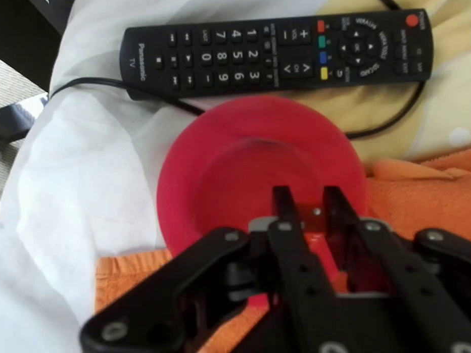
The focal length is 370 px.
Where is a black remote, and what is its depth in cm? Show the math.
Pixel: (368, 48)
Opposite edges: (120, 65), (432, 44)
Span in the image = sqrt((432 - 120)^2 + (65 - 44)^2) = 313 px
Physical span ≈ 21.4 cm
Distance = focal length * physical span / span in the image = 370 * 21.4 / 313 = 25.3 cm
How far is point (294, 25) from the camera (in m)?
0.252
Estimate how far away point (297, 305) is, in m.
0.082
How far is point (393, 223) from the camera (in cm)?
22.5
